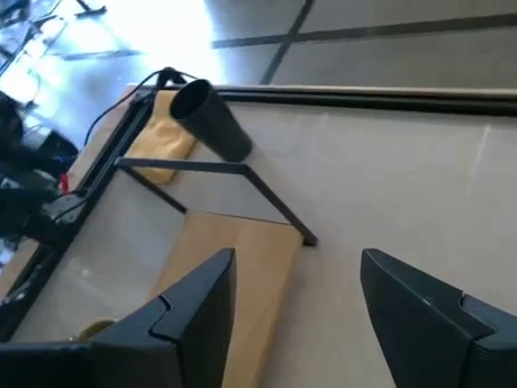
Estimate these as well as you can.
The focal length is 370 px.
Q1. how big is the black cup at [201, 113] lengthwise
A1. 0.143 m

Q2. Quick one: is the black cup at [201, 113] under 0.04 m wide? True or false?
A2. False

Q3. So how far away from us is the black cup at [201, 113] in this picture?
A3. 0.507 m

